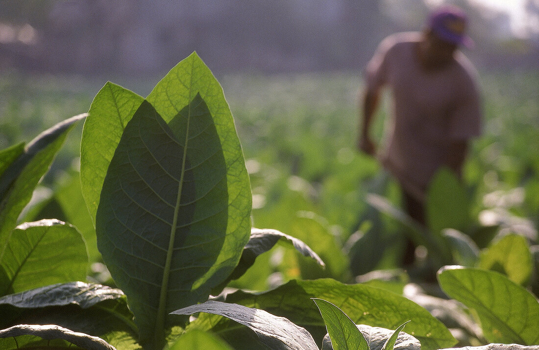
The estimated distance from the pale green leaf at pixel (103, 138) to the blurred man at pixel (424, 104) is 6 ft.
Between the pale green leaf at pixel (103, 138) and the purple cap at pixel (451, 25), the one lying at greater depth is the purple cap.
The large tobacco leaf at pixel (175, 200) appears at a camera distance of 3 ft.
